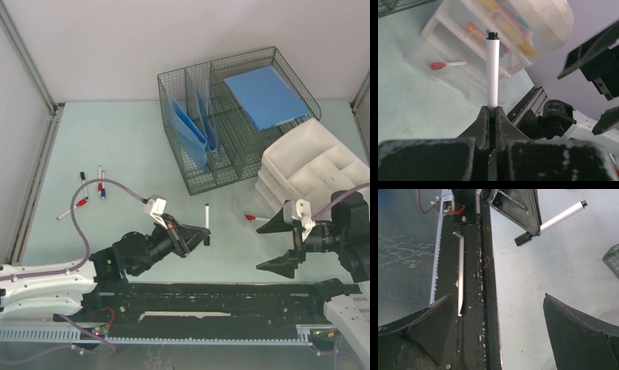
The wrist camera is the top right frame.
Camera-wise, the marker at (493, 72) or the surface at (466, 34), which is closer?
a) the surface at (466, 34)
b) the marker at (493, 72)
b
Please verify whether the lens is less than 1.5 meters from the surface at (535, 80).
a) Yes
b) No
a
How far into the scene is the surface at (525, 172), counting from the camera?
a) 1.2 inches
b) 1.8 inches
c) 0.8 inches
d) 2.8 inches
a
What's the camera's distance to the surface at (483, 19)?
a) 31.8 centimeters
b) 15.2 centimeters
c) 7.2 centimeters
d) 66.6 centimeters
a
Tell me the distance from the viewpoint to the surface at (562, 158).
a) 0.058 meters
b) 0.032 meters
b
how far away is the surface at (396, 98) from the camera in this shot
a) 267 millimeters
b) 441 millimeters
a
